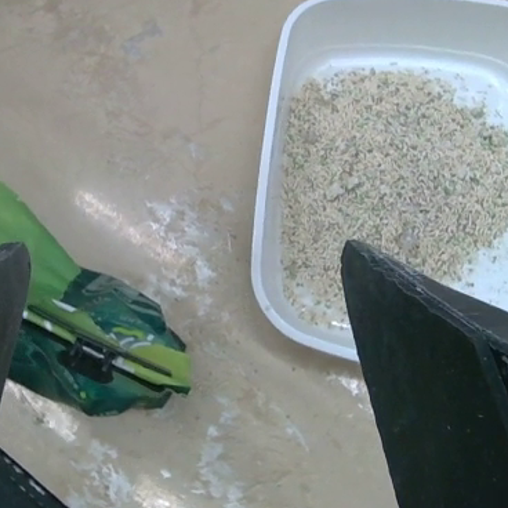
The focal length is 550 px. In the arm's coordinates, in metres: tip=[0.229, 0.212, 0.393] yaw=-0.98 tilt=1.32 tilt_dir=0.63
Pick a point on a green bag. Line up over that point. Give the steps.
Green bag: pixel (98, 349)
Where the gripper would land: (239, 385)
Error right in the image: about -0.077 m
Error up in the image: about 0.004 m
Image right, in the arm's axes = (cos(yaw), sin(yaw)) = (cos(-0.98), sin(-0.98)) = (0.557, -0.830)
Image up, in the arm's axes = (-sin(yaw), cos(yaw)) = (0.830, 0.557)
Move = error right * image right + error up * image up = -0.077 * (0.557, -0.830) + 0.004 * (0.830, 0.557) = (-0.040, 0.066) m
Target = tip + move = (0.229, 0.212) + (-0.040, 0.066) = (0.189, 0.278) m
Distance to move = sqrt((-0.040)^2 + 0.066^2) = 0.077 m
Lined up before moving (within 0.02 m)? 0.077 >= 0.02, so no
